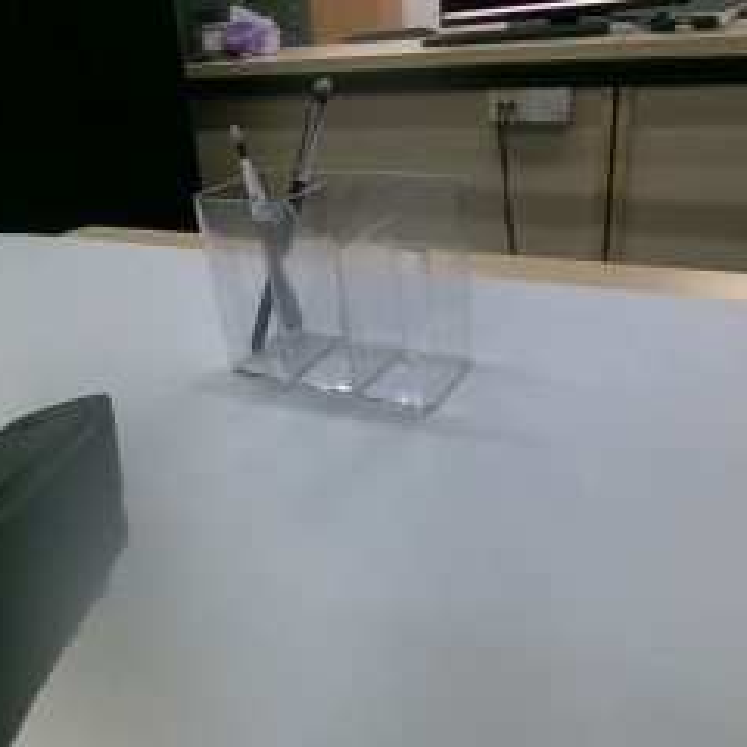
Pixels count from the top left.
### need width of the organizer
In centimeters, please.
I'd estimate 14 cm.

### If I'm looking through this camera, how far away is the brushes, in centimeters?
The brushes sit about 32 cm away.

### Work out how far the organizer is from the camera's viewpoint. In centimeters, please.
Close to 31 cm.

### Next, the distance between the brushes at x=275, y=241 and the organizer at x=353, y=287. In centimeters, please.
Somewhere around 5 cm.

